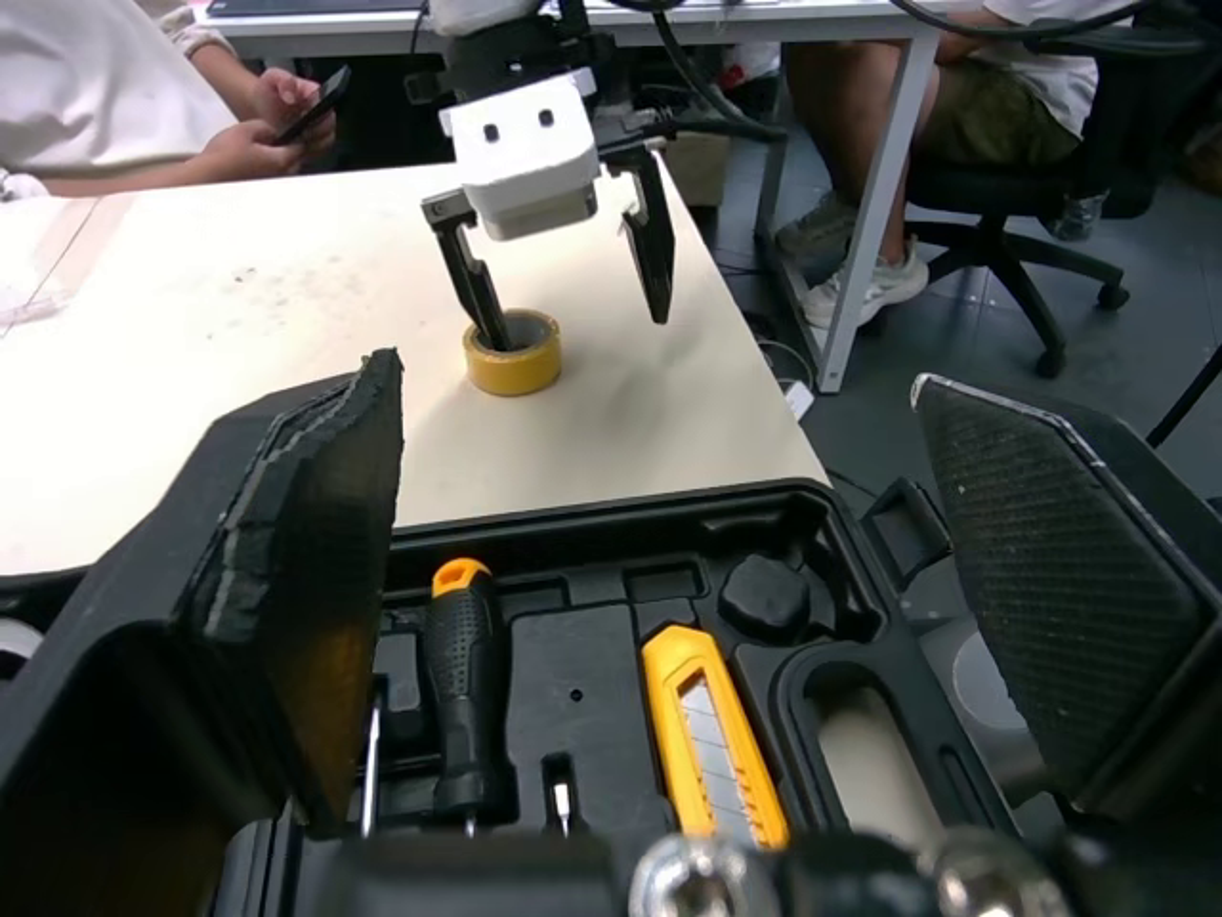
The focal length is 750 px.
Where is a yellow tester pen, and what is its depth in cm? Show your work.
Position in the image: (718, 784)
Edge pixels: (664, 760), (749, 727)
Apparent size = √((749 − 664)² + (760 − 727)²) = 91 px
Physical size ≈ 2.8 cm
Distance from the camera = focal length × physical size / apparent size = 750 × 2.8 / 91 = 23.1 cm
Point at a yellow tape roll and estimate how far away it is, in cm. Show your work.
Position in the image: (524, 371)
Edge pixels: (467, 356), (560, 349)
Apparent size = √((560 − 467)² + (356 − 349)²) = 93 px
Physical size ≈ 4.7 cm
Distance from the camera = focal length × physical size / apparent size = 750 × 4.7 / 93 = 37.9 cm
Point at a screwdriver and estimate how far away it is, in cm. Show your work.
Position in the image: (464, 648)
Edge pixels: (431, 698), (506, 695)
Apparent size = √((506 − 431)² + (698 − 695)²) = 75 px
Physical size ≈ 2.3 cm
Distance from the camera = focal length × physical size / apparent size = 750 × 2.3 / 75 = 23.0 cm
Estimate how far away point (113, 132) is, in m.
0.749
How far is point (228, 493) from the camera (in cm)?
6.2
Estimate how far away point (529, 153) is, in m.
0.236
